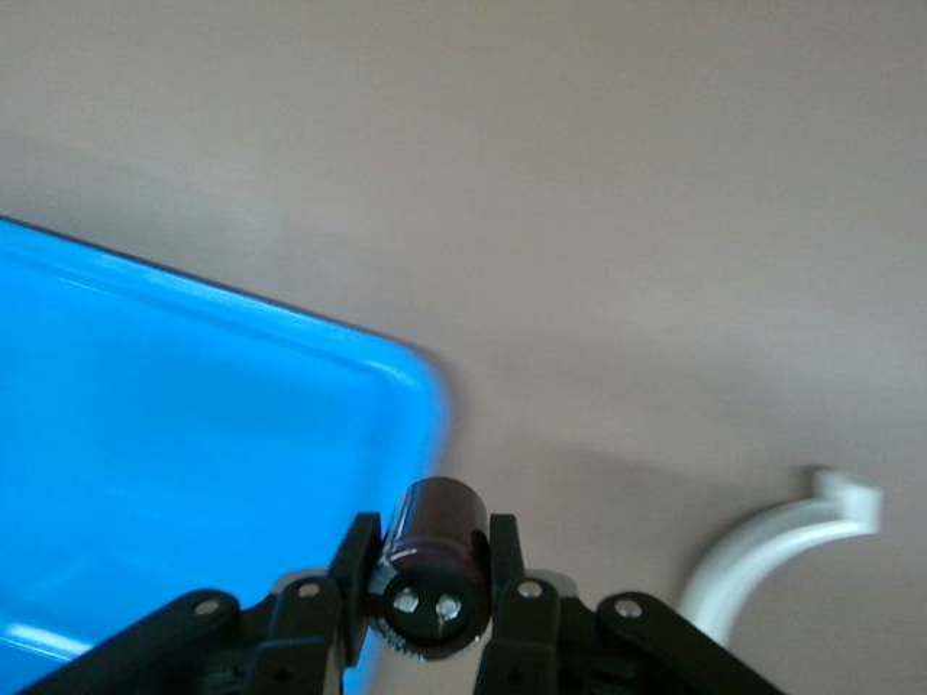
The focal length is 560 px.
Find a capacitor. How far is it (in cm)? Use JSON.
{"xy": [429, 579], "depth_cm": 13.2}
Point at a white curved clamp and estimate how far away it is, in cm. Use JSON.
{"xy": [845, 510], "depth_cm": 27.8}
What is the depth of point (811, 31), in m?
0.28
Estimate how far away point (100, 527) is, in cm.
32.1
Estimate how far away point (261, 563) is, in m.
0.32
